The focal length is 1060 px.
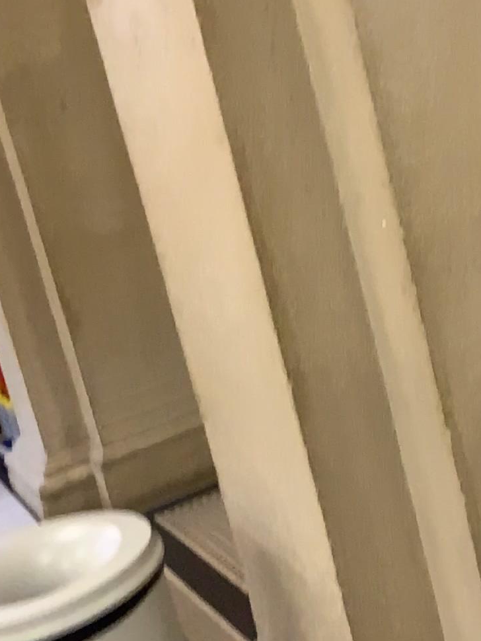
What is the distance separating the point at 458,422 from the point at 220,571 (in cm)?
183

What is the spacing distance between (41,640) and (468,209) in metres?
1.03

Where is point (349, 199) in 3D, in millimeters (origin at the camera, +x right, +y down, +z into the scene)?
(187, -208, 1802)

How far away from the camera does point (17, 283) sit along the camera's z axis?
4.31 metres

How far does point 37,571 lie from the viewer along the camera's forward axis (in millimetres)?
2087

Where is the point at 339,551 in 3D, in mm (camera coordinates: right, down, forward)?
(177, 414, 1897)

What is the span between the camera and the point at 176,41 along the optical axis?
179cm

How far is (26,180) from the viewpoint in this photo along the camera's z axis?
4149 millimetres

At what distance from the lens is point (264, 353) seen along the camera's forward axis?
6.10ft

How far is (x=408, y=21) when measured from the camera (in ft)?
5.47

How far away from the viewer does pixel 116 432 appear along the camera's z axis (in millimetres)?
4277

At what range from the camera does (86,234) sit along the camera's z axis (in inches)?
166

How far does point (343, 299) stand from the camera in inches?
73.4

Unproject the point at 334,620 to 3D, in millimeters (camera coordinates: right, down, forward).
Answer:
(173, 550, 1946)

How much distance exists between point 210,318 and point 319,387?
0.31 meters
